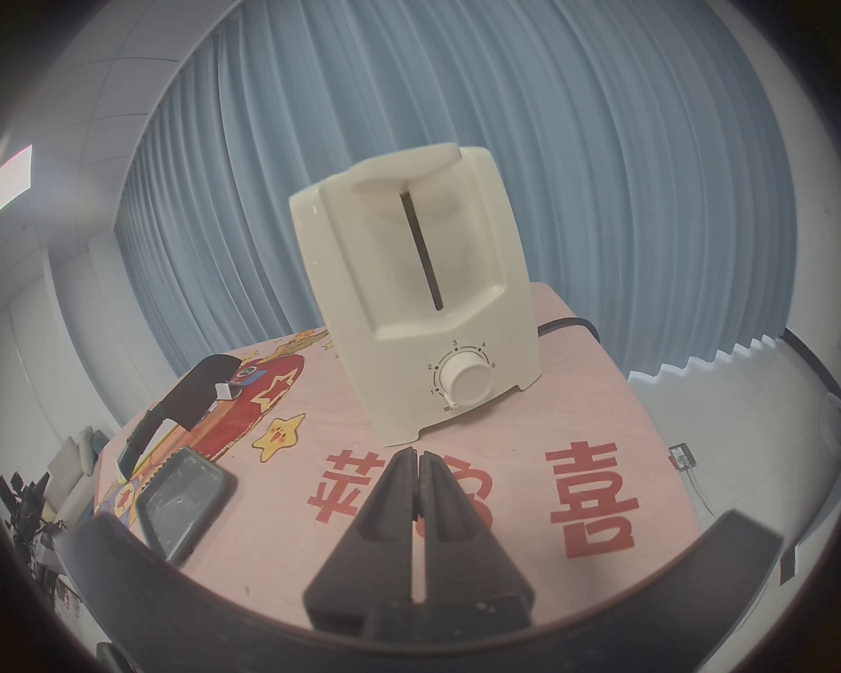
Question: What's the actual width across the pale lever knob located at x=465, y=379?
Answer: 2.8cm

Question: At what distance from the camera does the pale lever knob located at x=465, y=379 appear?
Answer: 12.2cm

